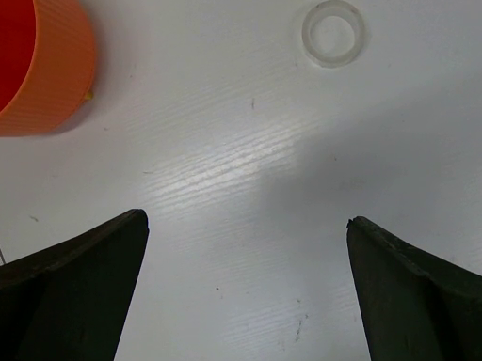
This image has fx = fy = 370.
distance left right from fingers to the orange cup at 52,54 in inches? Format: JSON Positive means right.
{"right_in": -6}
